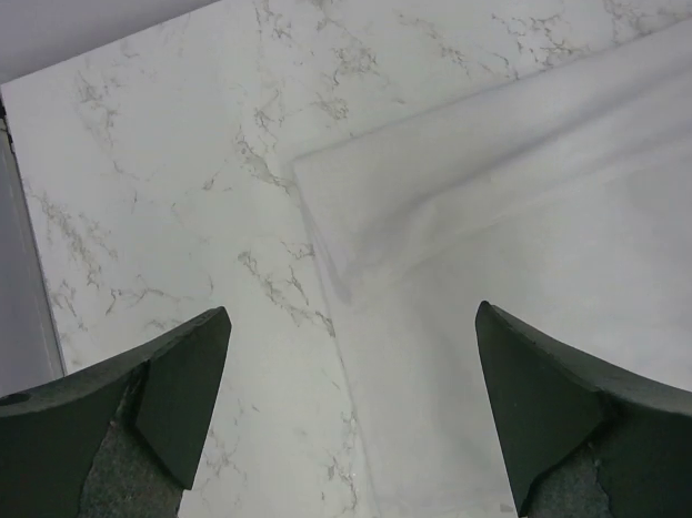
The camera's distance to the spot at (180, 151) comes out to 39.5 cm.
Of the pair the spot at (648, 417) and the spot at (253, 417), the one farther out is the spot at (253, 417).
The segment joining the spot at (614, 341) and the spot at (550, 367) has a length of 29.3 cm.
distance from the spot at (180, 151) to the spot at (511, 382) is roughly 36.4 cm
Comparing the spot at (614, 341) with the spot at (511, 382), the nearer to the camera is the spot at (511, 382).
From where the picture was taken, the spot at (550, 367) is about 9.2 cm away.
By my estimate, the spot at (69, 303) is 40.6 cm from the camera.
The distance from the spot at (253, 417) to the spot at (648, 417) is 35.5 cm.
